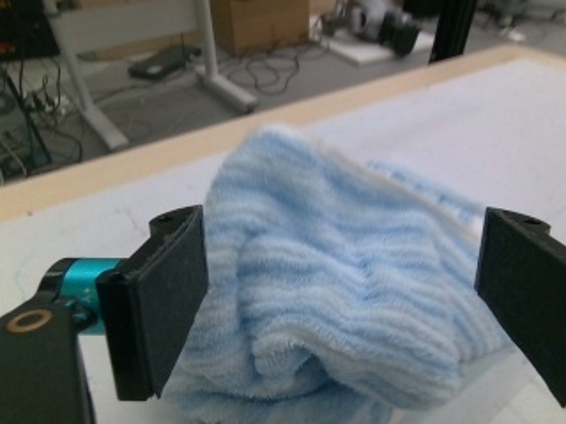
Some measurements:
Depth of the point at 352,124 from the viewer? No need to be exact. around 37 cm
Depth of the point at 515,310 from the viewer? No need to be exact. around 8 cm
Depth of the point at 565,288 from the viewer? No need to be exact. around 7 cm
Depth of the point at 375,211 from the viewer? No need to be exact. around 16 cm
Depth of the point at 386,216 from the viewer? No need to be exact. around 16 cm
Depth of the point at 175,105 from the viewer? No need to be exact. around 179 cm
